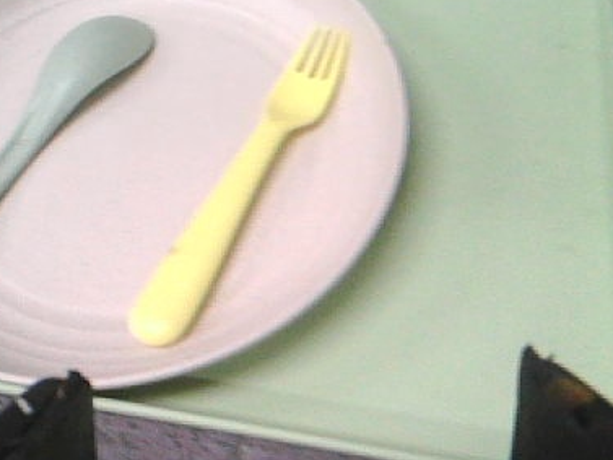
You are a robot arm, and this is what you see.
What depth would a depth sensor at the camera report for the spot at pixel <532, 189>? Report lengths in inches.
approximately 12.5 in
Tell me whether the spot at pixel <200, 124> is closer to the camera than the spot at pixel <412, 374>.
no
Which is at less depth: the spot at pixel <543, 455> or the spot at pixel <317, 226>?
the spot at pixel <543, 455>
What's the camera's distance to the spot at pixel <371, 164>? Report lengths in inches.
approximately 12.4 in
How far does the camera sit from the spot at pixel <0, 327>? Report lengths in inches.
approximately 11.6 in
